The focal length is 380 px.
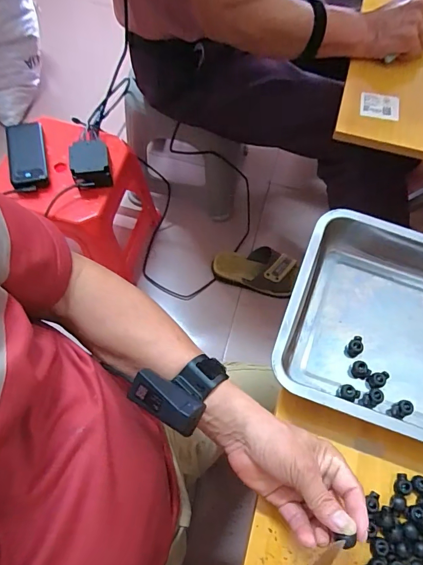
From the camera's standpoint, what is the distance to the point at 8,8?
1.200 meters

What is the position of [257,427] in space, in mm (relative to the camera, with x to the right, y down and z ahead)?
(42, 134, 323)

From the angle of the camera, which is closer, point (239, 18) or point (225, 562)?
point (239, 18)

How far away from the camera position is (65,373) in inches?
13.22

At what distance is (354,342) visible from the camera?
0.438m

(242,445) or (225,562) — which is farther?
(225,562)

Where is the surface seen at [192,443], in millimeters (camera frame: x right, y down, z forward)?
(-26, 228, 494)

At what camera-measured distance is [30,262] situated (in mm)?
334

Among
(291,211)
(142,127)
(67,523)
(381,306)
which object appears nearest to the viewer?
(67,523)

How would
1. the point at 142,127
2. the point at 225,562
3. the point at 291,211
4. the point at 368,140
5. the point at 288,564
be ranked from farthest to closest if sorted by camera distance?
the point at 291,211 > the point at 142,127 > the point at 225,562 > the point at 368,140 > the point at 288,564

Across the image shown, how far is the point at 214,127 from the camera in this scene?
2.788 feet

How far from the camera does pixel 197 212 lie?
1.142m

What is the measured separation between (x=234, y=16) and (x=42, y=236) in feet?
1.474

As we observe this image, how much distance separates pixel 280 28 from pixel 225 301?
1.905ft

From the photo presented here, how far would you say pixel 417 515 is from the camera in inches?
13.49

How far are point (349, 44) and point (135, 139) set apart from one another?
54.6cm

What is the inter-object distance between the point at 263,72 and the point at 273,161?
48.1 centimetres

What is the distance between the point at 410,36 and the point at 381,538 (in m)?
0.717

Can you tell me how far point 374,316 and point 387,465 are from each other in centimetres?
17.5

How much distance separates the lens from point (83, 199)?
0.839 metres

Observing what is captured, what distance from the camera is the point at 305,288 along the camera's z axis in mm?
447

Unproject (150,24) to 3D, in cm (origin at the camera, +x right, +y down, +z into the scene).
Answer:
(-10.0, -41.0, 72.8)

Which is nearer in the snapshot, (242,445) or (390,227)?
(242,445)
